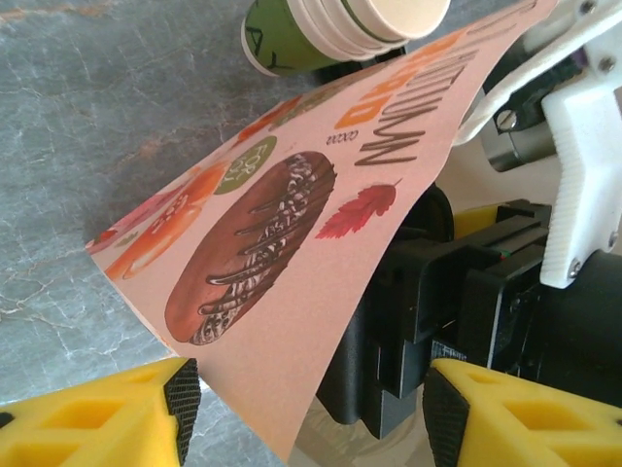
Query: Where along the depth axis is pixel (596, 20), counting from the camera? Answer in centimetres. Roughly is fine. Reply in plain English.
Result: Looking through the camera, pixel (596, 20) is about 9 cm away.
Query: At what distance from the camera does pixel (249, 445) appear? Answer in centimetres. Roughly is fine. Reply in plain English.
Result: The estimated depth of pixel (249, 445) from the camera is 37 cm.
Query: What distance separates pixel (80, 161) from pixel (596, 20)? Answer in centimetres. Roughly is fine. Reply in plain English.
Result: The distance separating pixel (80, 161) and pixel (596, 20) is roughly 29 cm.
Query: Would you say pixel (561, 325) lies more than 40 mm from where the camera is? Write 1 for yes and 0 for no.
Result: 1
